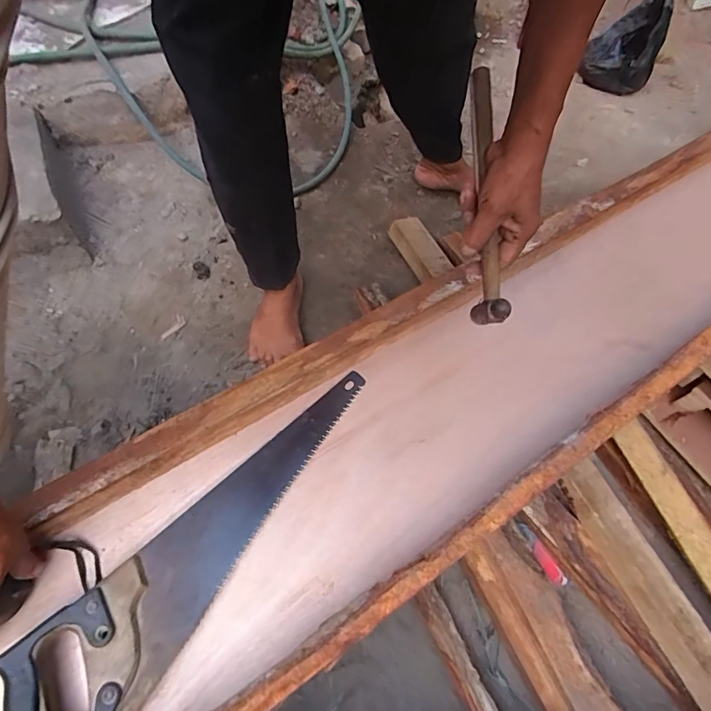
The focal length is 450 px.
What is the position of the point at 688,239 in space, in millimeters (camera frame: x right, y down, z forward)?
(609, -211, 830)

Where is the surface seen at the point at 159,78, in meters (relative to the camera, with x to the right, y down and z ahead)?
(-0.415, -0.586, 0.963)

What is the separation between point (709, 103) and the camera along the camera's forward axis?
4.352 ft

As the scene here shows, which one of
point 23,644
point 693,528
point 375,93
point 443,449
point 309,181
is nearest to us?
point 23,644

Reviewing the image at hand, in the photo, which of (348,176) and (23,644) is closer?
(23,644)

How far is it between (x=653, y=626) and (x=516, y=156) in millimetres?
654

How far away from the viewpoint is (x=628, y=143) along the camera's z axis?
1269 millimetres

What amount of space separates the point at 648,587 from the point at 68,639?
73.1 cm

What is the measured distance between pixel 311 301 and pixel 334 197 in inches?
11.78

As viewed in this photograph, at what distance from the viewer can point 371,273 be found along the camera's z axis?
0.98 metres

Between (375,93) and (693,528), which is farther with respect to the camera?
(375,93)

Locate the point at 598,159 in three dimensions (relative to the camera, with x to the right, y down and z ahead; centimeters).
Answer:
(64.6, -52.0, 120.7)

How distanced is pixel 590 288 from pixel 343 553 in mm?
592

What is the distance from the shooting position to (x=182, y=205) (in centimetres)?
98.6

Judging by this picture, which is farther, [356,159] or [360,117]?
[360,117]

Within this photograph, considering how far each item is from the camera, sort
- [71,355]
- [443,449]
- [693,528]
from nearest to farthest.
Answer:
[443,449], [693,528], [71,355]

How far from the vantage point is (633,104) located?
1341mm

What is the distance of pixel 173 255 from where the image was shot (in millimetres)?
950

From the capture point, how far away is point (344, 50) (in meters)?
1.29

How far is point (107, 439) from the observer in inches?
29.41

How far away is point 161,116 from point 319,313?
1.957 ft

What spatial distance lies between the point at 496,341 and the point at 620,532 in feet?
1.09

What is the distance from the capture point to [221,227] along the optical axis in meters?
0.97
